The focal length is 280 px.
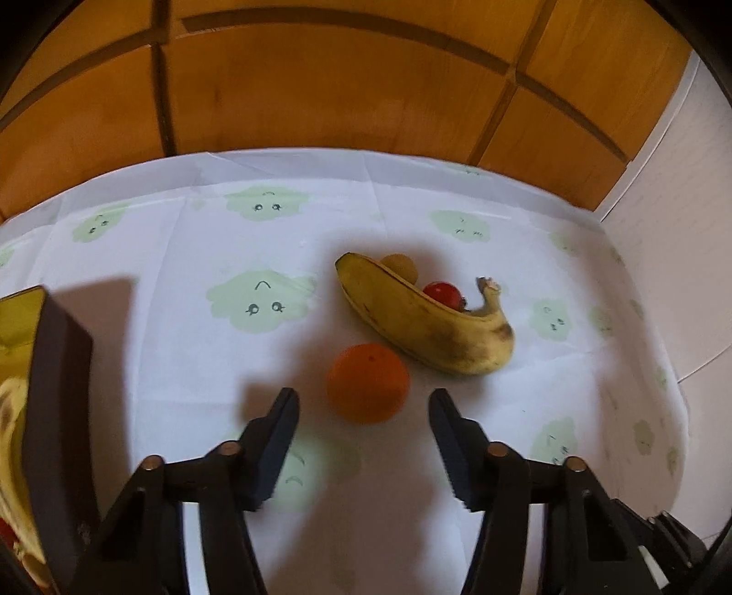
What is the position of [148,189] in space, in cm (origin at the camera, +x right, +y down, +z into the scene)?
(-20.4, -12.3, 18.8)

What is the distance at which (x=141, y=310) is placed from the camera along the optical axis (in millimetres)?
138

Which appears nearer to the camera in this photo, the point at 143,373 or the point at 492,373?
the point at 143,373

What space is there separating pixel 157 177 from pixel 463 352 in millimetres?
308

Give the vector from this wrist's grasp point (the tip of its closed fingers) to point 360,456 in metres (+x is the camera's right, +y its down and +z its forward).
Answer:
(-0.001, 0.036, 0.002)

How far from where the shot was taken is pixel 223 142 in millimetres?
241

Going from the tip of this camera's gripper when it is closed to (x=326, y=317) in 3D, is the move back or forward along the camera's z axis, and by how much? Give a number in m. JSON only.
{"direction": "forward", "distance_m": 0.038}

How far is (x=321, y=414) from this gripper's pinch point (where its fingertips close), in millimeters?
28

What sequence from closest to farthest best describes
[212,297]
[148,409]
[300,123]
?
[148,409], [212,297], [300,123]

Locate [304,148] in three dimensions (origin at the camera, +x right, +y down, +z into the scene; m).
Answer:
(-0.068, -0.196, 0.275)

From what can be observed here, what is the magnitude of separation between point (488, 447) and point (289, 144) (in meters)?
0.33

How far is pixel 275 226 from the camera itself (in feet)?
0.64

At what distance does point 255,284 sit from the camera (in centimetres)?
16.7

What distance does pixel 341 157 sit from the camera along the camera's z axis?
0.852ft

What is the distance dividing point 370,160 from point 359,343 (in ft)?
0.69

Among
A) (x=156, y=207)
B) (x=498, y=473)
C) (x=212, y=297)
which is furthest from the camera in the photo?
(x=156, y=207)

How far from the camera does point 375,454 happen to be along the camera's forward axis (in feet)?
0.44

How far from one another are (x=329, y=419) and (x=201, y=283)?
116 mm

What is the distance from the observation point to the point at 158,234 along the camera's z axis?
16.8 cm

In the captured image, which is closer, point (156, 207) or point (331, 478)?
point (331, 478)

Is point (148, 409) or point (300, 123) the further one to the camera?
point (300, 123)

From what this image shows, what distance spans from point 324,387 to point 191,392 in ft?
0.24

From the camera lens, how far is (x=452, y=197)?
269mm

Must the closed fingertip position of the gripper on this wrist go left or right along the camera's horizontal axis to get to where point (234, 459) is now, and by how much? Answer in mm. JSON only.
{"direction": "left", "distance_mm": 37}

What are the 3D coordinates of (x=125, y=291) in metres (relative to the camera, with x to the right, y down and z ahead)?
(-0.162, -0.018, 0.140)

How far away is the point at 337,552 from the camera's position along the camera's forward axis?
0.10 metres

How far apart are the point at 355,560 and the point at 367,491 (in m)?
0.04
